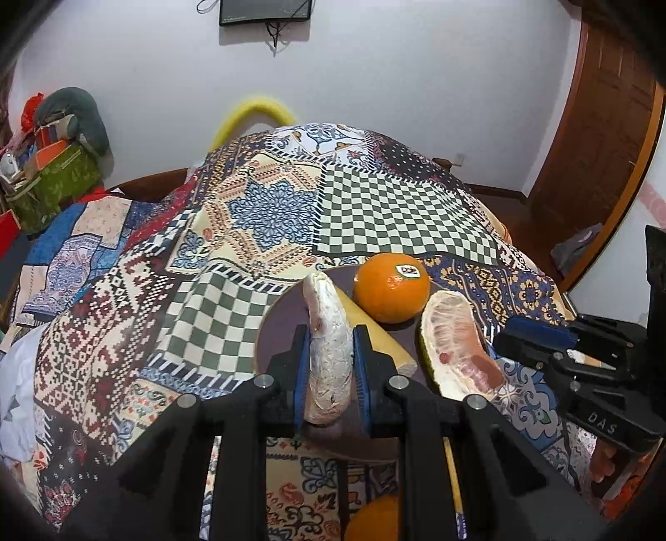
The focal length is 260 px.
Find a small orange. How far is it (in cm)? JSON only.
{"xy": [391, 284], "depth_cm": 19.6}
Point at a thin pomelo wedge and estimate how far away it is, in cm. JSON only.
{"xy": [458, 363], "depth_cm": 16.5}
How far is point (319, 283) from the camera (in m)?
0.145
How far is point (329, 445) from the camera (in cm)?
13.0
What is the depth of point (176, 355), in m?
0.158
